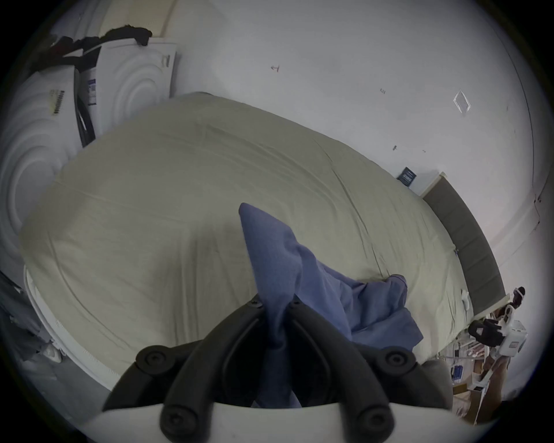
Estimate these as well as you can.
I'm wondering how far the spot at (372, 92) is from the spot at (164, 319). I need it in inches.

51.3

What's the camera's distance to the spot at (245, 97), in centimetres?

81.9

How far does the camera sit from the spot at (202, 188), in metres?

0.302

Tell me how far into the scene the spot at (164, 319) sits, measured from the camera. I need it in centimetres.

15.6

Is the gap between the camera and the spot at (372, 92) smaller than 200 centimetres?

yep

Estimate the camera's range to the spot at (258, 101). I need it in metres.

0.833

